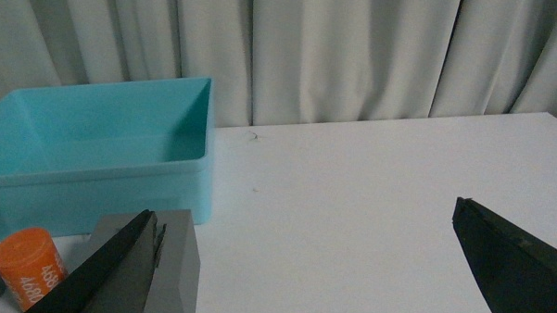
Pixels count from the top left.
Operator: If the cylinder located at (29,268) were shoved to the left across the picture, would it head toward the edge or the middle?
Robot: the edge
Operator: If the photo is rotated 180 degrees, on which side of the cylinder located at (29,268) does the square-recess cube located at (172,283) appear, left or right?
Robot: left
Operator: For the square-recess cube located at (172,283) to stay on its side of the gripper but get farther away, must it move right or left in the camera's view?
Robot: left
